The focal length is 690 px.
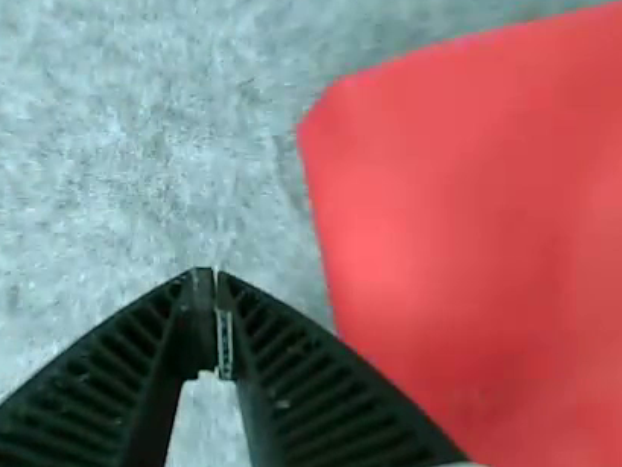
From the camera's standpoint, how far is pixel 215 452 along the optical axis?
214 millimetres

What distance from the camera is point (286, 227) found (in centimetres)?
20.0

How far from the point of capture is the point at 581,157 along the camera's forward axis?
0.176 meters

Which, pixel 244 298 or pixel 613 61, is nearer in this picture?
pixel 244 298

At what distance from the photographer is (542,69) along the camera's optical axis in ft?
0.553

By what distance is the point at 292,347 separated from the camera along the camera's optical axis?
106 mm

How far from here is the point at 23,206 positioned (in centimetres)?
18.7

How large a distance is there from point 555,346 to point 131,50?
130mm

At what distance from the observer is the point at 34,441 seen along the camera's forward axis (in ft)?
0.280

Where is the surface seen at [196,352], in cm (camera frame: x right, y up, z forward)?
(-1.9, -2.0, 11.9)

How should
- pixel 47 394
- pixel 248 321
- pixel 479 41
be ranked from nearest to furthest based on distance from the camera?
pixel 47 394
pixel 248 321
pixel 479 41

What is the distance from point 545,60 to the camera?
16.8 centimetres

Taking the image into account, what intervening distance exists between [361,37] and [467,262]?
0.211ft

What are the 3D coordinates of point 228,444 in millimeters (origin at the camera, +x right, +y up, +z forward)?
(-25, -63, 214)

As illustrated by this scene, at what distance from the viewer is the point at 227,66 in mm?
180

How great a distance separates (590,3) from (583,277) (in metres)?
0.073

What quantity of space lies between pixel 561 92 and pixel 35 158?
13.6 cm

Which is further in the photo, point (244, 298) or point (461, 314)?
point (461, 314)

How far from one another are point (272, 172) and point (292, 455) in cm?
11.6

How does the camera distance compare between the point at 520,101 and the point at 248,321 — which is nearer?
the point at 248,321

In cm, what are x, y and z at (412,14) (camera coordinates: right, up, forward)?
(2.7, 5.8, 18.3)

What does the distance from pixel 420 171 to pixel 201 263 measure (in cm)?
7.0

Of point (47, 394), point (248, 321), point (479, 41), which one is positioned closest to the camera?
point (47, 394)
